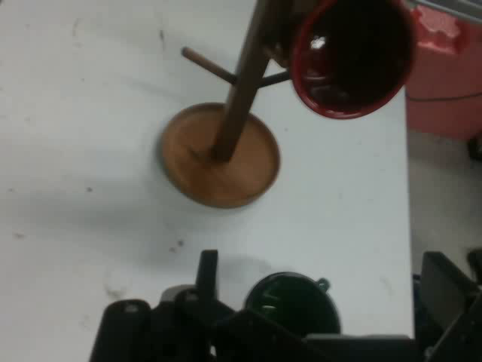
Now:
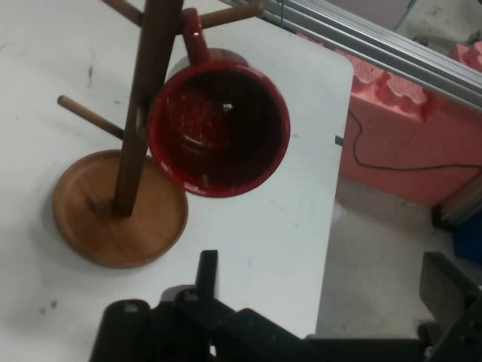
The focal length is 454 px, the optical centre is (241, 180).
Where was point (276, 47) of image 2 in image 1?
out of view
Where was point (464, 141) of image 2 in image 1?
out of view
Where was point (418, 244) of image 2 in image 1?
[458, 178]
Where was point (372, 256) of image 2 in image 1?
[415, 193]
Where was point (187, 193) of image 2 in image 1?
[270, 138]
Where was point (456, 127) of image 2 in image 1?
out of view
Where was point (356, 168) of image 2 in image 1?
hidden
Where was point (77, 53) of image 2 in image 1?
[146, 18]
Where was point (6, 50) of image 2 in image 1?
[82, 21]
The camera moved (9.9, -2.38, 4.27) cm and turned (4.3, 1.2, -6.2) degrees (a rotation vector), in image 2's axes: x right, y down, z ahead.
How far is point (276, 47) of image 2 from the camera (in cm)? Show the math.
Same point in image 1: out of view, so can't triangulate
Depth by eye ≈ 79.6 cm
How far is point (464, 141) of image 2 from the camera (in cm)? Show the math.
Same point in image 1: out of view, so can't triangulate
Depth by eye ≈ 126.7 cm
